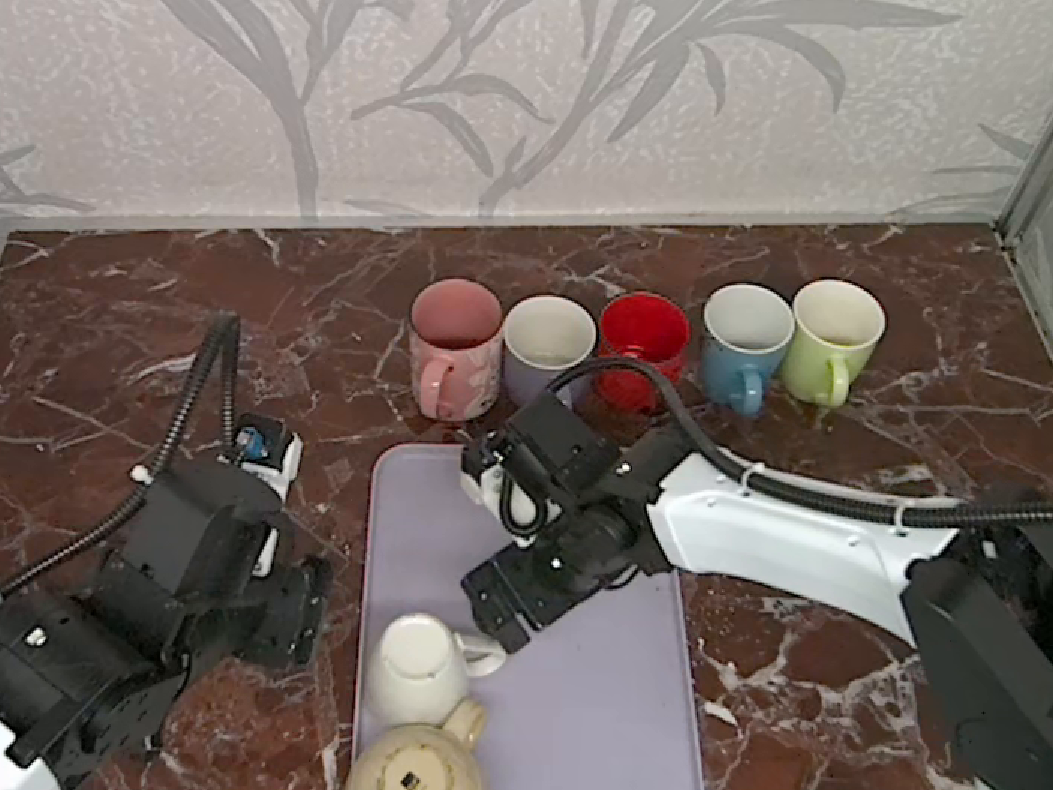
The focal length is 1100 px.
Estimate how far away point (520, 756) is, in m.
0.864
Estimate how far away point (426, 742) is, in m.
0.787
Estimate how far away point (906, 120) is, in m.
1.191
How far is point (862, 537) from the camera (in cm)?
55.2
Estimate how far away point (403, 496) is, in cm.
103.1
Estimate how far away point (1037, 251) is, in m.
1.258
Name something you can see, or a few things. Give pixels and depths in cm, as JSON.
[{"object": "pink patterned mug", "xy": [456, 321], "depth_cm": 105.6}, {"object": "blue mug", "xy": [746, 329], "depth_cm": 104.6}]
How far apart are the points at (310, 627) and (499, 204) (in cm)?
68.4
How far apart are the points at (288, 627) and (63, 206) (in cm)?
75.8
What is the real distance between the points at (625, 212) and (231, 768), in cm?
74.2
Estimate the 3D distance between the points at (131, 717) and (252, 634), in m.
0.158
